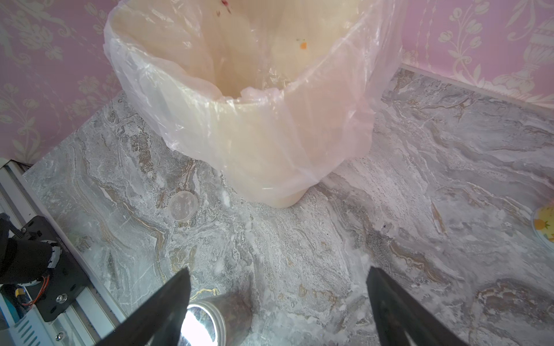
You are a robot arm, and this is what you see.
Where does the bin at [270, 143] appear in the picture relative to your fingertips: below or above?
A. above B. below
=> A
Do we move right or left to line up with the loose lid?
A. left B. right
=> A
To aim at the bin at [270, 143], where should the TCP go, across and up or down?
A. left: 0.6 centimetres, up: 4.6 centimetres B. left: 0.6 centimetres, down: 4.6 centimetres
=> A
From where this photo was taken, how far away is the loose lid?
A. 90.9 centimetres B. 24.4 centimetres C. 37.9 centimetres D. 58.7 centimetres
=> C
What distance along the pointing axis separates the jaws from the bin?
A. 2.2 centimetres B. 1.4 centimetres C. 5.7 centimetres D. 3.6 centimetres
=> C
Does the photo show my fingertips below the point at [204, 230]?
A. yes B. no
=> A
